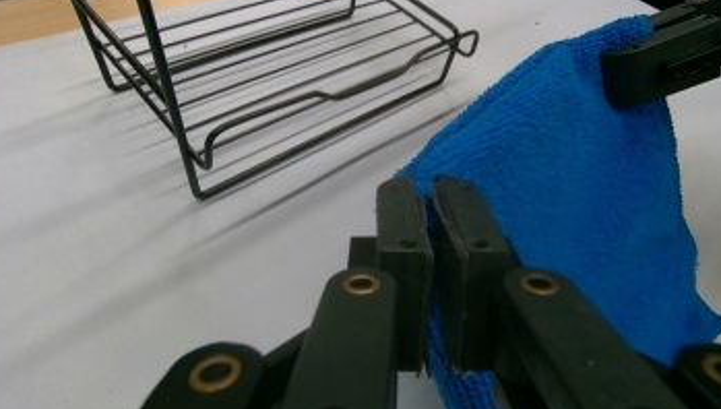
Q: I'd like the distance from the camera to point x=139, y=116.
A: 10.6 inches
Q: Tell me how far into the scene point x=668, y=296 sits, measured from the camera.
A: 7.7 inches
Q: Tell me which of point x=544, y=151 and point x=329, y=230 is more distant from the lens.
A: Point x=329, y=230
Q: Camera distance of point x=300, y=160?
A: 10.5 inches
Q: Taking depth into account, what's the distance between point x=377, y=155 and point x=668, y=296?
A: 6.6 inches
Q: how far point x=544, y=151 from point x=300, y=160
A: 5.9 inches
Q: How far away from the viewer does point x=191, y=50 sit?
A: 12.5 inches
Q: Find the distance between point x=377, y=155 and the camera.
A: 10.9 inches
